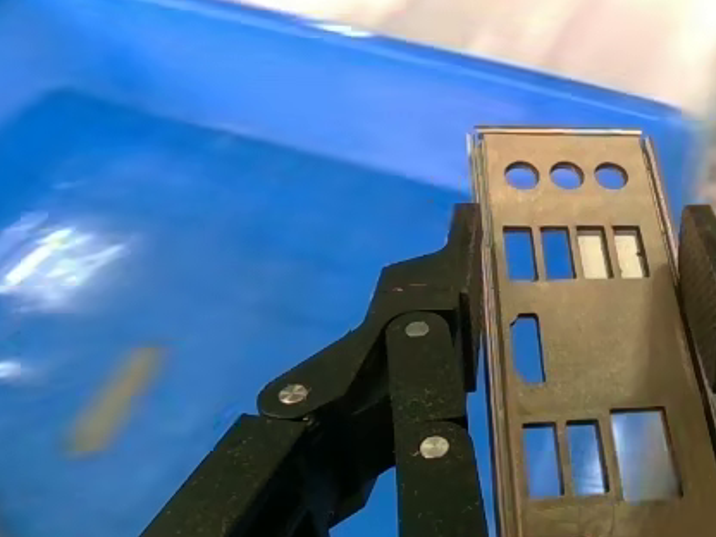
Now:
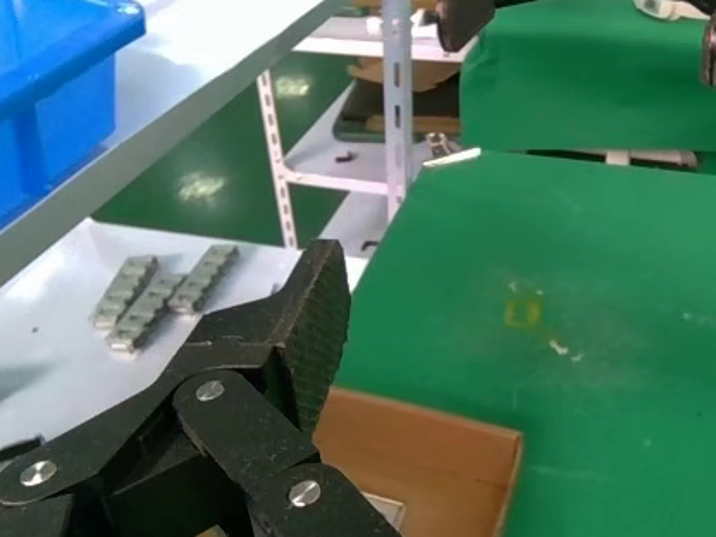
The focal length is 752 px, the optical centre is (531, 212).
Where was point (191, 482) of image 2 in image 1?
on the gripper
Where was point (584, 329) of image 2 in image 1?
out of view
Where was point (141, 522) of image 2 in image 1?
on the gripper
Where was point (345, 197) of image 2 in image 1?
hidden
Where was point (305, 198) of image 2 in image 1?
hidden
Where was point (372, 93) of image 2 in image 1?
hidden
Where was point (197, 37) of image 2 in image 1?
[645, 92]
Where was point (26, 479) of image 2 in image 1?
on the gripper
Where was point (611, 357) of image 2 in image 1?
out of view
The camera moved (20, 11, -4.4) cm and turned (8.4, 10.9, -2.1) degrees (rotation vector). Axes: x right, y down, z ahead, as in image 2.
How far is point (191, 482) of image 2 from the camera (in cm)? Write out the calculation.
Same point in image 1: it moves with the camera, so can't triangulate
Depth ≈ 10.1 cm
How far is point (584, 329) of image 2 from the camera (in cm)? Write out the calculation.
Same point in image 1: out of view, so can't triangulate
Depth ≈ 67.8 cm
